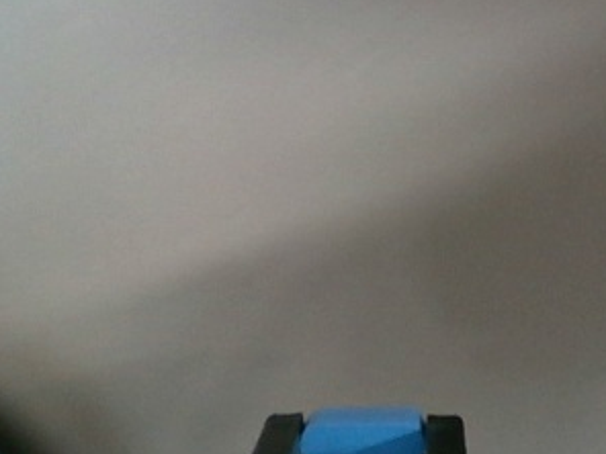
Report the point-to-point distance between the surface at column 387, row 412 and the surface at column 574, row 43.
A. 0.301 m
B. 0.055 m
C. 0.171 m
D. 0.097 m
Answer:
D
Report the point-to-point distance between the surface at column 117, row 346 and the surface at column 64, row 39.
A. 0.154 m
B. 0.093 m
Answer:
B
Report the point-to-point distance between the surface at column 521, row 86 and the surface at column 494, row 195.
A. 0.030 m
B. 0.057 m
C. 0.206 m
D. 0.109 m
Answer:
A
